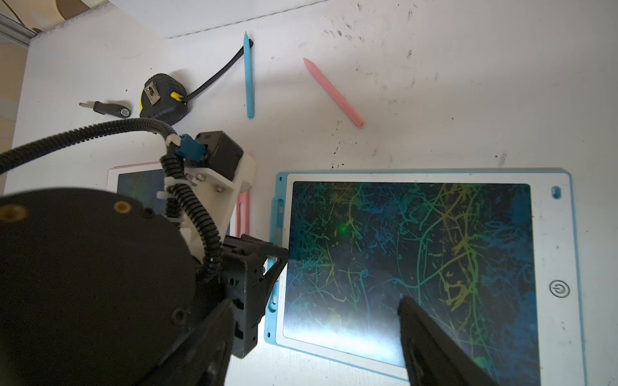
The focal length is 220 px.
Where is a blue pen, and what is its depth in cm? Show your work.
Pixel: (245, 44)
Endpoints: (246, 32), (250, 118)
Size in the image = √((250 - 246)² + (118 - 32)²) = 86 px
True size ≈ 11.8 cm
Distance from the camera = focal length × true size / size in the image = 220 × 11.8 / 86 = 30.2 cm
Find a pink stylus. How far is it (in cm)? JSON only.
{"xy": [314, 71], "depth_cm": 27.5}
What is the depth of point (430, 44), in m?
0.23
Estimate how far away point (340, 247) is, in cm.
23.4
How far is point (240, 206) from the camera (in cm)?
28.3
